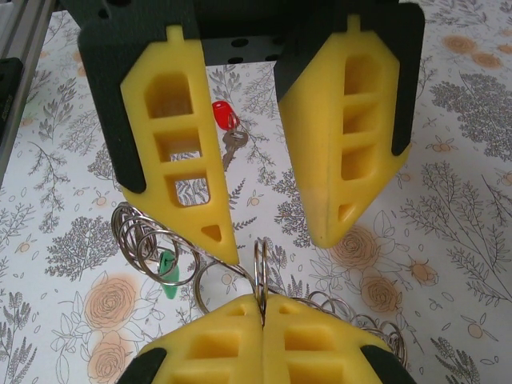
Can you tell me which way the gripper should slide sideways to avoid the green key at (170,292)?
right
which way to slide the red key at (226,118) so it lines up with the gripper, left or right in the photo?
right
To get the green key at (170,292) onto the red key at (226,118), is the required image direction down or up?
up
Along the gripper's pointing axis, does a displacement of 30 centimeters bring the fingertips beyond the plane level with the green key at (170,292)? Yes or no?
Yes.
